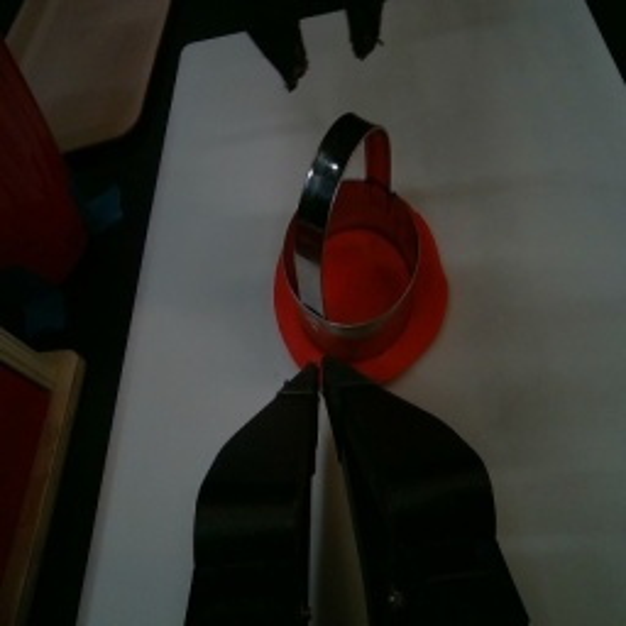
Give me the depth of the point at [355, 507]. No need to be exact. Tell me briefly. 4 inches or so.
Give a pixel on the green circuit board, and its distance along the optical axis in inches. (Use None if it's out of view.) None
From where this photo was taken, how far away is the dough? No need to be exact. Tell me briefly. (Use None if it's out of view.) Somewhere near 6 inches.
